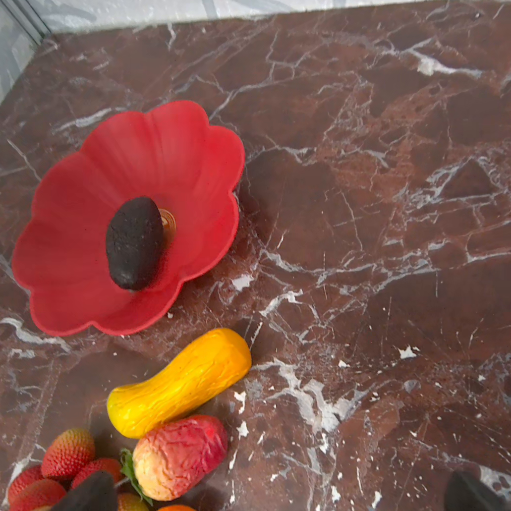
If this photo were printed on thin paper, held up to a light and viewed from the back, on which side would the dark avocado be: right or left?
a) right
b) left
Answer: a)
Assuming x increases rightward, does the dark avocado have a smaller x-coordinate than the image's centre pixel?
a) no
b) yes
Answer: b)
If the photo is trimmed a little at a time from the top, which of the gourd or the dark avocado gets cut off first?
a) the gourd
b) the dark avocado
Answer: b)
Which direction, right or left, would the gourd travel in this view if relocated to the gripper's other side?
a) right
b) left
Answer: a)
